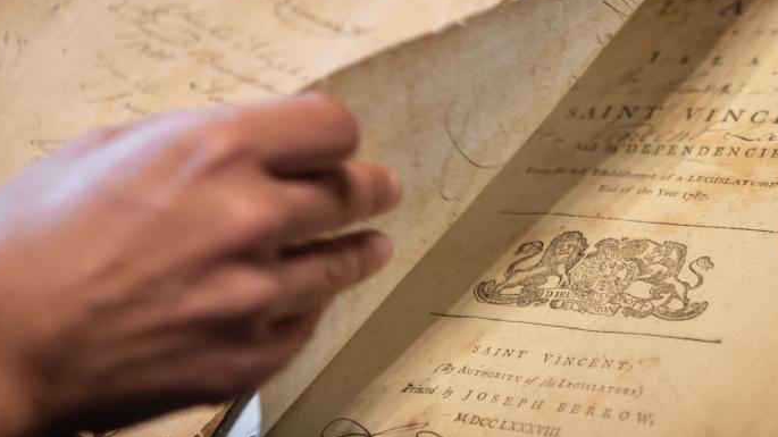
Looking at this photo, what's the depth of the creased page at <483, 100> in inches? Leave out the unit.
23.5
In the real world, how long is the horizontal rule line at <580, 329> in inches? Leave out the unit.
3.8
camera to the horizontal rule line at <580, 329> distance pls
[inches] Leave out the unit.
23.1
